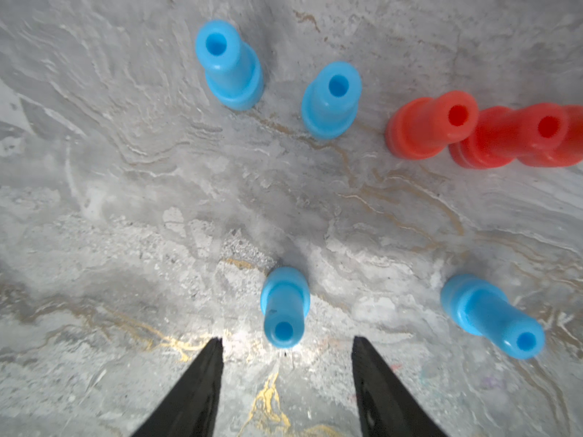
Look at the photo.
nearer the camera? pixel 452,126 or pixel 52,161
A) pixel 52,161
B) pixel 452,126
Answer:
B
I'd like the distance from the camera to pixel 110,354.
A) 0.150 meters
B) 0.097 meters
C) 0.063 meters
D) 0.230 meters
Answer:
A
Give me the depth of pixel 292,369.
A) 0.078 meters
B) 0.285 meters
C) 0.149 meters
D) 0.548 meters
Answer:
C
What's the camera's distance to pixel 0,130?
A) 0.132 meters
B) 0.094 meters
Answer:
A
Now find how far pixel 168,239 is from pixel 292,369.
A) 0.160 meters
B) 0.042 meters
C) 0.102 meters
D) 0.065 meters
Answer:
C
